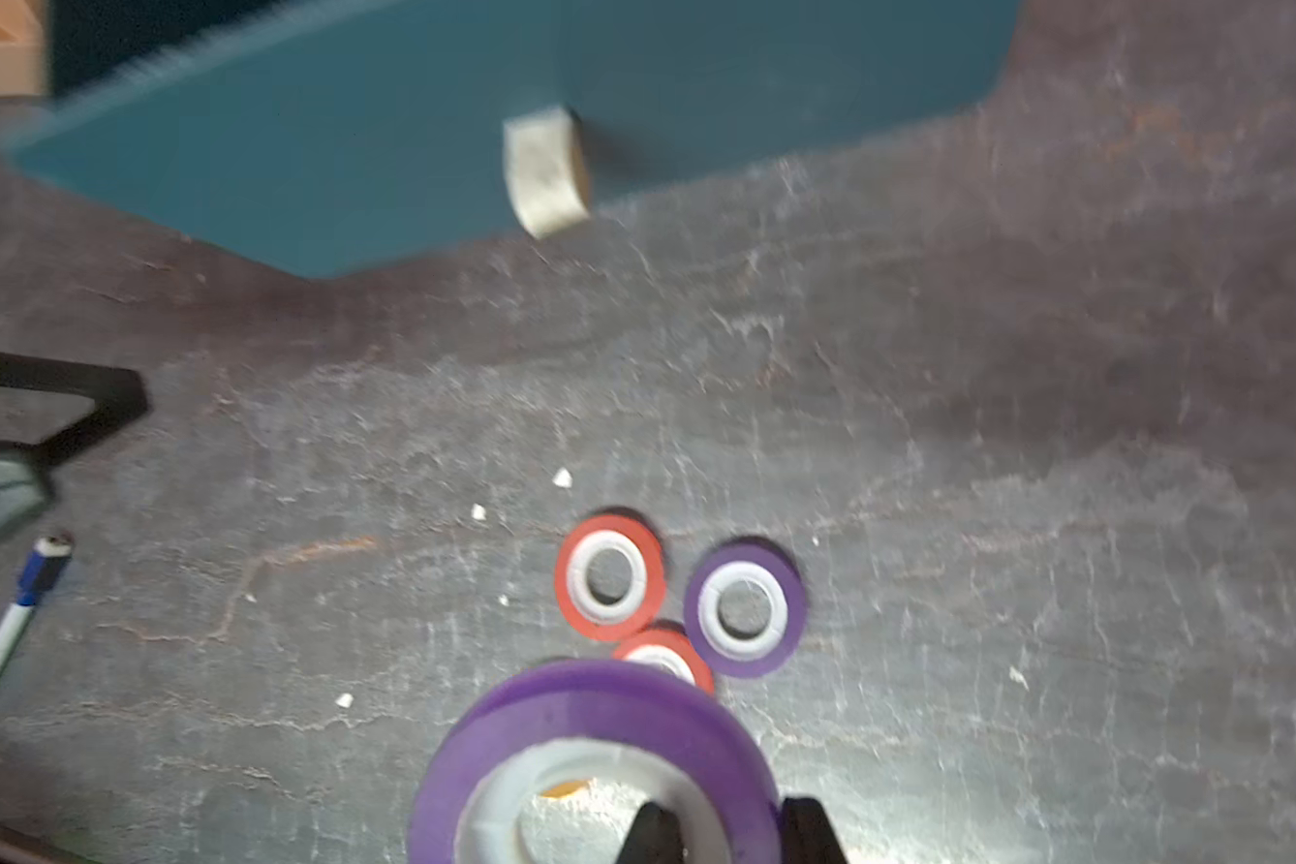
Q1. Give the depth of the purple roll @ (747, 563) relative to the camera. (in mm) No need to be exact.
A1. 290 millimeters

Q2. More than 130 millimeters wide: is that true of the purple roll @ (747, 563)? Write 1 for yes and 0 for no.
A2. 0

